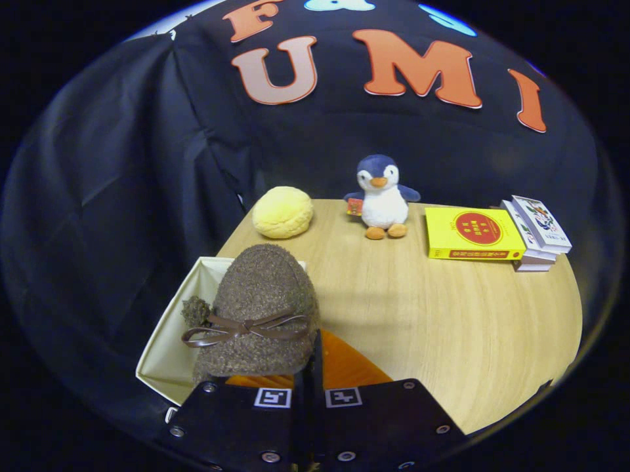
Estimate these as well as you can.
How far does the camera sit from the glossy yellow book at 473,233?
Roughly 41.8 centimeters
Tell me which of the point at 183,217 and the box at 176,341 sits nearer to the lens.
The box at 176,341
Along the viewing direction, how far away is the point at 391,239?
Roughly 52.2 centimeters
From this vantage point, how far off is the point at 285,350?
Roughly 10.0 centimeters
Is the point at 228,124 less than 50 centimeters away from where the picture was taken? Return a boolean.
False
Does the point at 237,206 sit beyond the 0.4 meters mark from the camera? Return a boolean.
True
